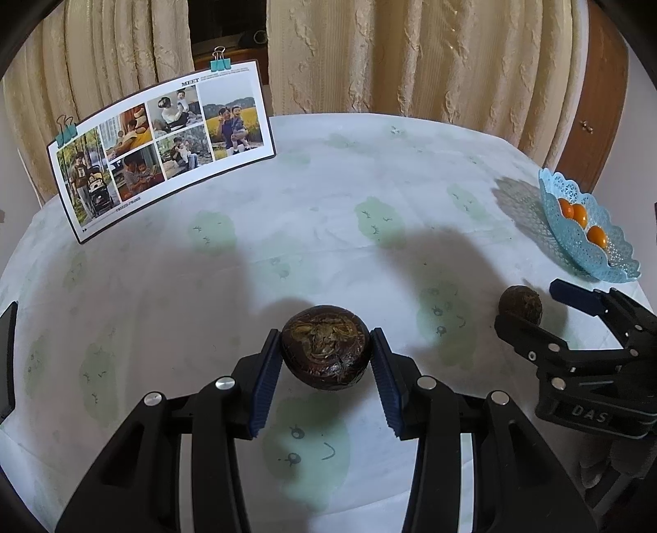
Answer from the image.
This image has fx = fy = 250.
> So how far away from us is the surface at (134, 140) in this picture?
19.9 cm
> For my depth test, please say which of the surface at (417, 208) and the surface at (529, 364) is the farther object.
the surface at (417, 208)
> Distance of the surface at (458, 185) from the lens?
27.7 cm
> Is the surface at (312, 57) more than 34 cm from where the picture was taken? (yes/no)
yes
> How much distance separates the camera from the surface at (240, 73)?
22.8 cm
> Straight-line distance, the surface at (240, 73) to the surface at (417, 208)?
26.9 cm
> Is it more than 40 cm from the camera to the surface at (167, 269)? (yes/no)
no
